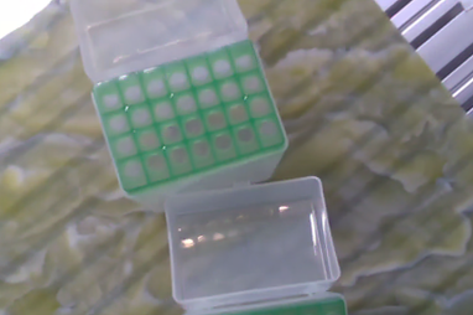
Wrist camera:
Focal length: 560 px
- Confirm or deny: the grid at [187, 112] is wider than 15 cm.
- No
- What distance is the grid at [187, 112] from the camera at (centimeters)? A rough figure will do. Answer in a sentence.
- The distance from the camera to the grid at [187, 112] is 40 cm.
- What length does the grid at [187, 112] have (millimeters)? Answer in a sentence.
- The longest measurement of the grid at [187, 112] is around 121 mm.
